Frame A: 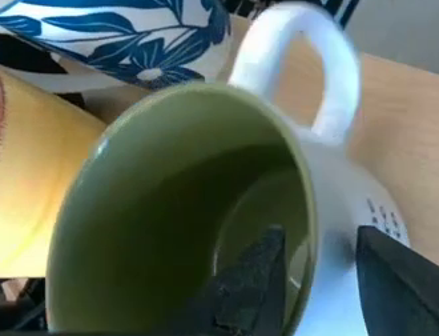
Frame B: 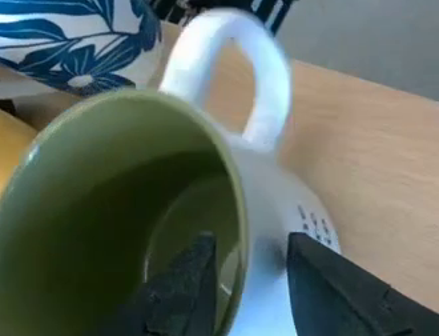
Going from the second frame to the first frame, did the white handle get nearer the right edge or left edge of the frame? right edge
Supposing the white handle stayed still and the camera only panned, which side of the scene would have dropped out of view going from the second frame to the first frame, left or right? right
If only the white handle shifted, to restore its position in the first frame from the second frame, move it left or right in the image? right
